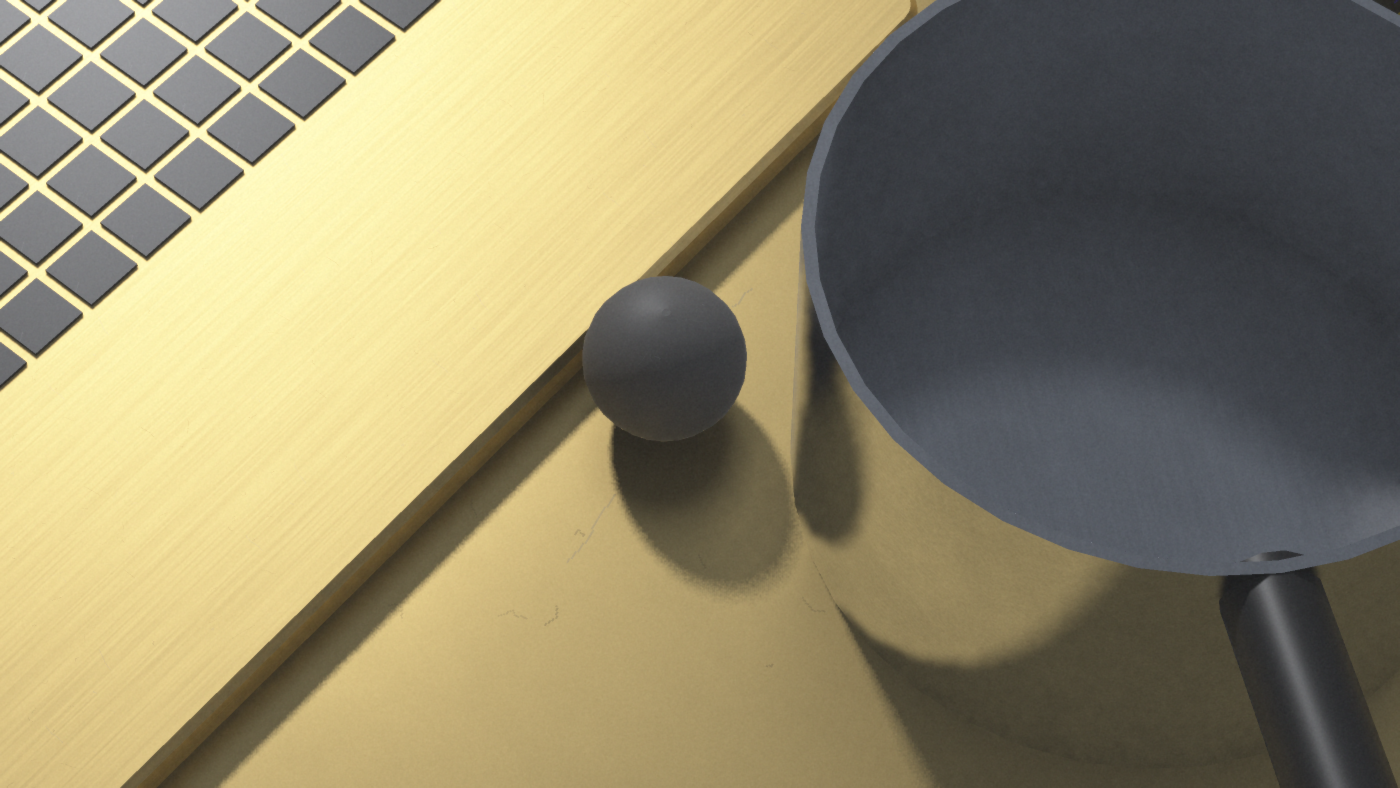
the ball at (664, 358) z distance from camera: 30.0 in
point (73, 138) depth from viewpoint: 32.3 in
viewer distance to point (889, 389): 31.4 in
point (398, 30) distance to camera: 33.3 in
